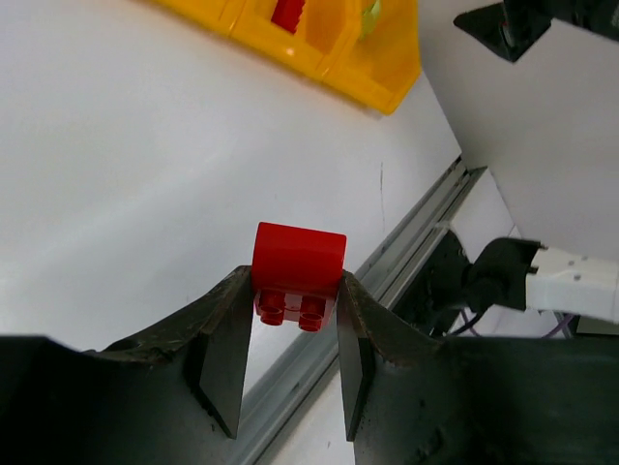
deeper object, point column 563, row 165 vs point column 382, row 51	Point column 563, row 165
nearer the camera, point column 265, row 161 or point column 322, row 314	Point column 322, row 314
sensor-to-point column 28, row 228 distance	28.1 cm
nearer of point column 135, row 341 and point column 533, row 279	Point column 135, row 341
